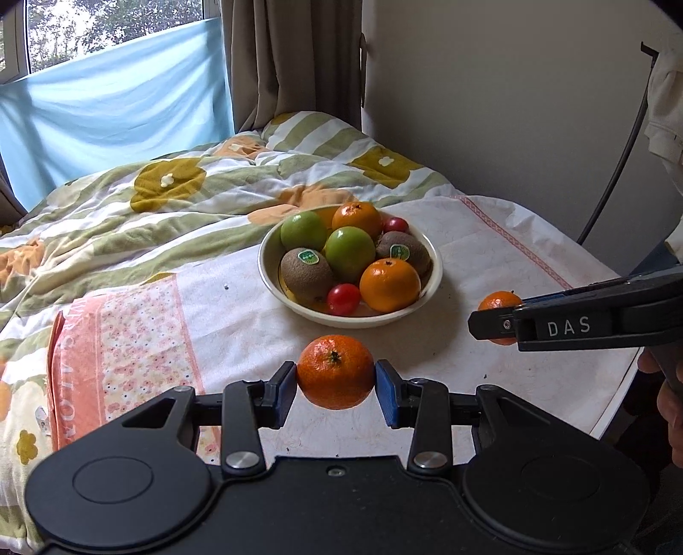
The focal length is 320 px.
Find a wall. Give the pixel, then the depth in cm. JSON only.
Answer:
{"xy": [512, 106], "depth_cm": 74.5}

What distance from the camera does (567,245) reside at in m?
0.372

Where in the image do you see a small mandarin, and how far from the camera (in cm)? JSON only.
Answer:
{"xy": [335, 371], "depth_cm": 13.9}

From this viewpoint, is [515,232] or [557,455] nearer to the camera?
[557,455]

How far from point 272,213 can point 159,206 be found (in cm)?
35.8

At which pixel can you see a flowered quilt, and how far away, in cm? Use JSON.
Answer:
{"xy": [150, 204], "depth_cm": 79.2}

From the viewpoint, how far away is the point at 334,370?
14.0 centimetres

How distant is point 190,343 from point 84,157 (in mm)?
1409

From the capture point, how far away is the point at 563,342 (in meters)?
0.100

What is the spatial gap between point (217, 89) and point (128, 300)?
1318 millimetres

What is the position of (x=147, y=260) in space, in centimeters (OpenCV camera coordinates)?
(-45.3, -8.6, 66.5)

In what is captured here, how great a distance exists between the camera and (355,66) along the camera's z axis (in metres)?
1.197

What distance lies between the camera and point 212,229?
2.314 feet

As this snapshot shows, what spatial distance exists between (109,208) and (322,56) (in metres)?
1.085

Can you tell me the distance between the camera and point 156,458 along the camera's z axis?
5.6cm

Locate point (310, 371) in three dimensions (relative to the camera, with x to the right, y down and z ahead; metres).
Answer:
(-0.012, 0.034, 0.143)

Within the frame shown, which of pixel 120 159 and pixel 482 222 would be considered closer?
pixel 482 222

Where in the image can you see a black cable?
[619,170]

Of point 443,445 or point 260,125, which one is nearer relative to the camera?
point 443,445

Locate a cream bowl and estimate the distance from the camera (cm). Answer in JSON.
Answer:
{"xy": [433, 273], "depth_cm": 33.1}

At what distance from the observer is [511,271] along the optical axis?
38.6cm

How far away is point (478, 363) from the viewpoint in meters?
0.287
